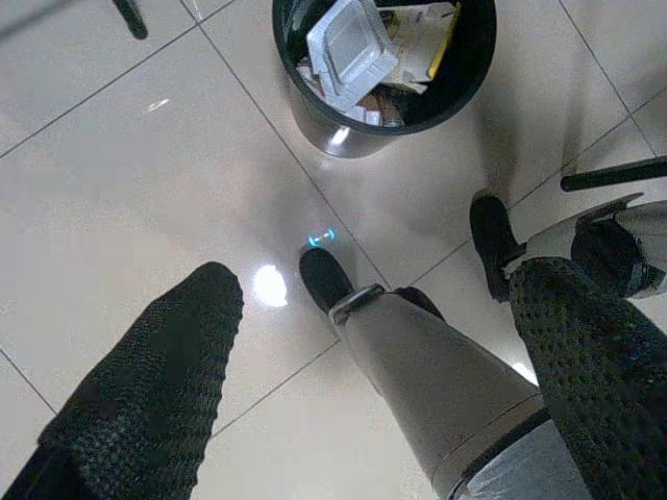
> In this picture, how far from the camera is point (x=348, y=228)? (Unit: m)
It's 0.689 meters away.
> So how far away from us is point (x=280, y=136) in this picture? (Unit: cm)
About 67.0 centimeters.
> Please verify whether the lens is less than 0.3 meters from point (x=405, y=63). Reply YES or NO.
NO
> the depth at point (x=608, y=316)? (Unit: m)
Depth: 0.073 meters.
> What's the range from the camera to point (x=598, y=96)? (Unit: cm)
Point (x=598, y=96) sits about 72.1 centimeters away.
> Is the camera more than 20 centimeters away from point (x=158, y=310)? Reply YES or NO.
NO
